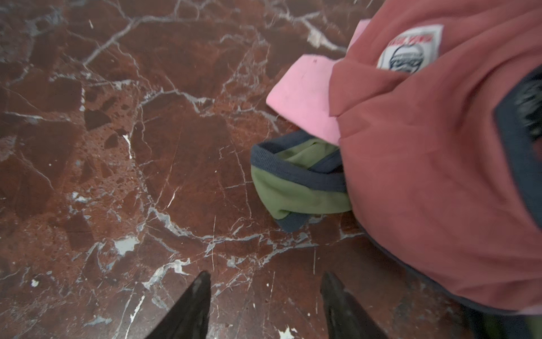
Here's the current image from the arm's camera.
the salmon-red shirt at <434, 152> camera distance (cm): 12.4
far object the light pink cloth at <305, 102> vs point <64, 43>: point <64, 43>
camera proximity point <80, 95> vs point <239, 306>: point <239, 306>
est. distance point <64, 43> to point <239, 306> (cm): 33.8
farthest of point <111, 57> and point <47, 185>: point <111, 57>
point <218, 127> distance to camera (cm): 20.3
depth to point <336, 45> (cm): 23.3
